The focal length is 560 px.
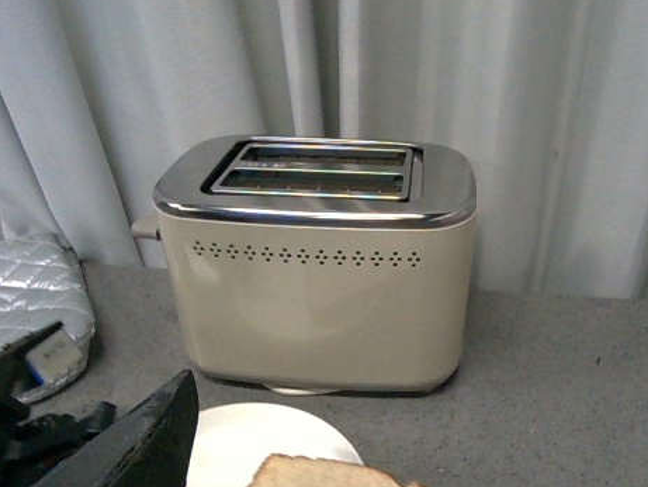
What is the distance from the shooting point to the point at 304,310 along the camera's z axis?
438 mm

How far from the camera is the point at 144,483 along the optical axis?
0.081 metres

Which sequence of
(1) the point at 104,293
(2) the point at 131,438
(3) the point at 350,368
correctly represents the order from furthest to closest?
(1) the point at 104,293, (3) the point at 350,368, (2) the point at 131,438

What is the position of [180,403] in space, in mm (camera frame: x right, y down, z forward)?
(-23, 26, 92)

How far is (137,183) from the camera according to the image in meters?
0.679

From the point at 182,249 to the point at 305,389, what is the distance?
162 mm

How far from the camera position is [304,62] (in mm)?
553

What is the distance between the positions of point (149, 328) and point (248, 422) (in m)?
0.191

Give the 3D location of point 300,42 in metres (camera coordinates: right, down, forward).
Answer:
(-0.022, -0.191, 0.543)

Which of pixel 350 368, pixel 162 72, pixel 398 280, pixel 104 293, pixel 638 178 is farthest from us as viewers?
pixel 104 293

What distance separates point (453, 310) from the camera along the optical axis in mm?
437

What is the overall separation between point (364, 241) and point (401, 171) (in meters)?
0.085

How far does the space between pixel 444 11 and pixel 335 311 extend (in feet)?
1.011

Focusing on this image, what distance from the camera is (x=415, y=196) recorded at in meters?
0.416

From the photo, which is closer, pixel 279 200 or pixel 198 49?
pixel 279 200

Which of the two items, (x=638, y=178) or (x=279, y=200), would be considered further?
(x=638, y=178)

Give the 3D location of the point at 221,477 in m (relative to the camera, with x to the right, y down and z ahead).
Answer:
(-0.076, 0.175, 0.419)

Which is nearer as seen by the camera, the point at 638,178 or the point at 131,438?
the point at 131,438

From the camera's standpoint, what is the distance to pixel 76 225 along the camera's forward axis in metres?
0.679

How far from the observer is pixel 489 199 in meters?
0.587

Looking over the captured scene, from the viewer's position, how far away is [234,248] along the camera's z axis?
0.420m

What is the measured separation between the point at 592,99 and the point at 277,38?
1.035ft

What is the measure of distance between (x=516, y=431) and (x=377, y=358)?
0.419 feet
